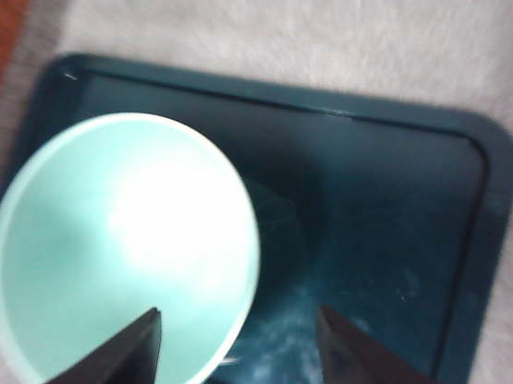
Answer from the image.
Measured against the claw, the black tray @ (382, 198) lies right.
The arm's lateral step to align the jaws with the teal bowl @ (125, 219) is 61 mm left.
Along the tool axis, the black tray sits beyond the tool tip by 80 mm.
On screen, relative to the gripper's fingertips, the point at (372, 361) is lower.
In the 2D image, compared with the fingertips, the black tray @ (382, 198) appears higher.
